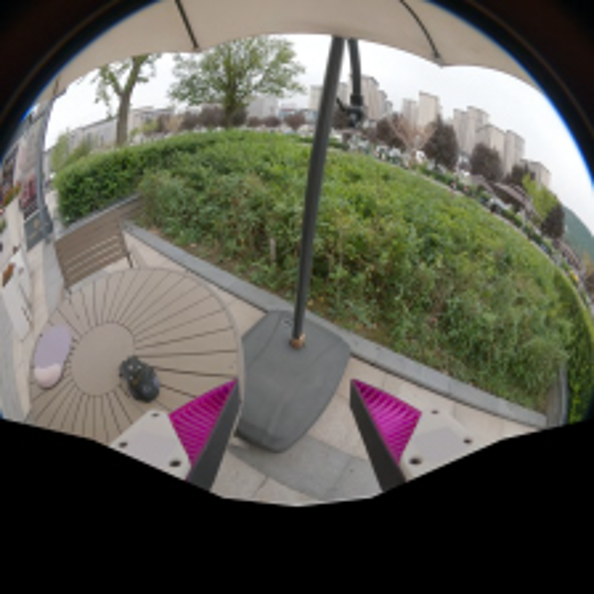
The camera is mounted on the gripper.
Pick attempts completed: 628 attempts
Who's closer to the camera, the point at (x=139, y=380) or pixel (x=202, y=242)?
The point at (x=139, y=380)
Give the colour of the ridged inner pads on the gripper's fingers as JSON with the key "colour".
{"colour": "magenta"}
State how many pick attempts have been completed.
628 attempts
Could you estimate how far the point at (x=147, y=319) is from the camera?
Approximately 55.4 cm
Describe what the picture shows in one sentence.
A wide fisheye view from a gripper shows an outdoor terrace with a round slatted table holding a small dark object and a pale rounded one, a parasol pole on a dark base, and a green hedge with trees and tall buildings beyond.
